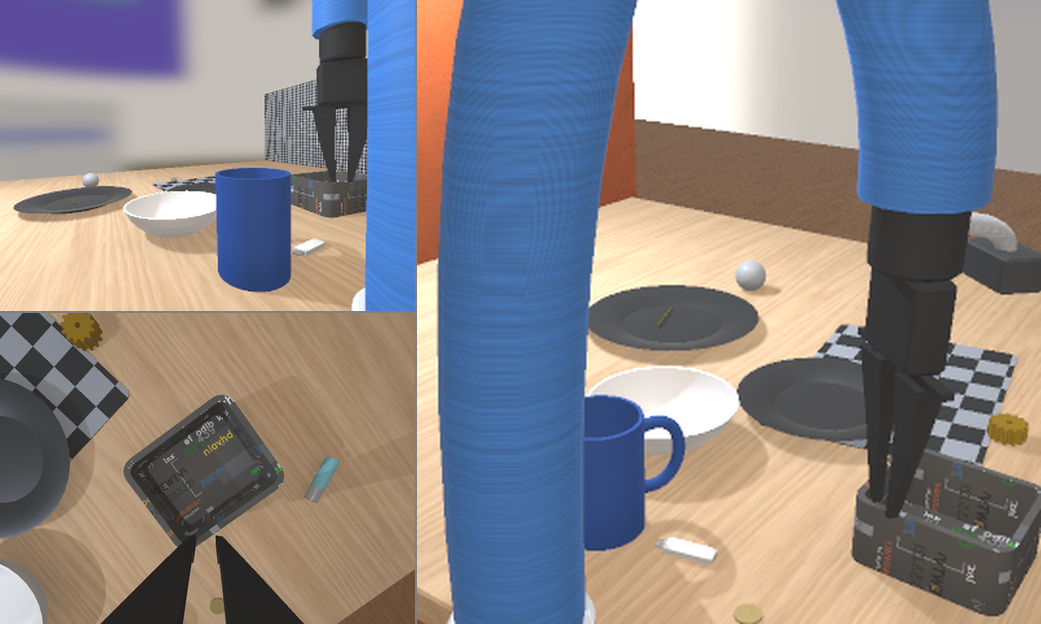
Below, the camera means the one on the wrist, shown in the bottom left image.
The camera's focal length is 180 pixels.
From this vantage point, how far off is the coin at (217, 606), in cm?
about 21.5 centimetres
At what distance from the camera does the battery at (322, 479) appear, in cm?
about 19.6 centimetres
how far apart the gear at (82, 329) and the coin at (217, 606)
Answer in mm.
about 333 millimetres
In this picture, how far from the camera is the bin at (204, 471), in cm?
about 20.5 centimetres
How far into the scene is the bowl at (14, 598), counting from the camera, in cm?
about 21.0 centimetres
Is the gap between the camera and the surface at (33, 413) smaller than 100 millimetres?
no
